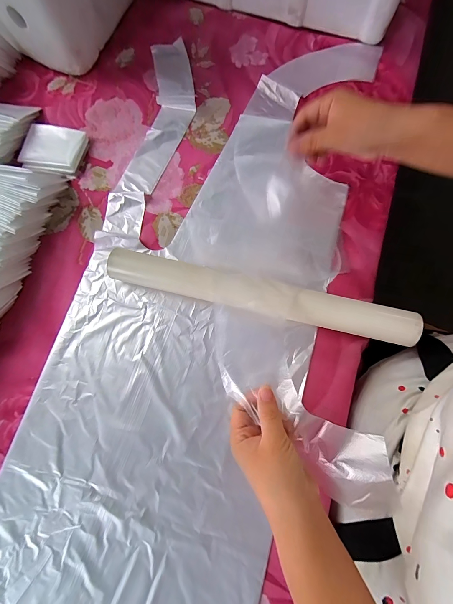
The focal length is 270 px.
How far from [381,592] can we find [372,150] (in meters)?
0.452

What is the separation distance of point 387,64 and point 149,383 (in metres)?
0.569

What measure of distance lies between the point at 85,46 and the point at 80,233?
0.916 feet

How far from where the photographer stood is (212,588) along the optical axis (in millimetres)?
275

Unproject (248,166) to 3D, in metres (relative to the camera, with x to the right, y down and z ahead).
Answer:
(0.030, -0.189, 0.381)

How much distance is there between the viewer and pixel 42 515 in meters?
0.294

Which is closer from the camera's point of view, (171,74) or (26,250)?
(26,250)

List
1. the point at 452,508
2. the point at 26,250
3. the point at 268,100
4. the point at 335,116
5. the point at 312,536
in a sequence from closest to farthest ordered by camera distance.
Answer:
the point at 452,508
the point at 312,536
the point at 335,116
the point at 26,250
the point at 268,100

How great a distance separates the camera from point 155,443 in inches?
12.15

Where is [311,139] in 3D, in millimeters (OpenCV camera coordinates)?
(93, -178, 299)

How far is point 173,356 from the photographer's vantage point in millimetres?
330

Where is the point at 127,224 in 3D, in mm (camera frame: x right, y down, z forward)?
(-134, -104, 369)

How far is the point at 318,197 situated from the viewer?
1.200 ft

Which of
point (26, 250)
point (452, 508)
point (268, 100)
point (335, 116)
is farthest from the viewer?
point (268, 100)

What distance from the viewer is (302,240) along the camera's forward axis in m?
0.352

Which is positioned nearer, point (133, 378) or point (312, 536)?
point (312, 536)

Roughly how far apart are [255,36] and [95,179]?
333mm

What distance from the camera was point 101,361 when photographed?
1.086 ft

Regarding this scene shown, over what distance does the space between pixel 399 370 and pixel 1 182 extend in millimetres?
534

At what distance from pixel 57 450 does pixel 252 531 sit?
0.232m

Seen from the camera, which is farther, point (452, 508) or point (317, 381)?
point (317, 381)

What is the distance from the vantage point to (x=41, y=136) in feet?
1.266

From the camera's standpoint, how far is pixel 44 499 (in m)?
0.297
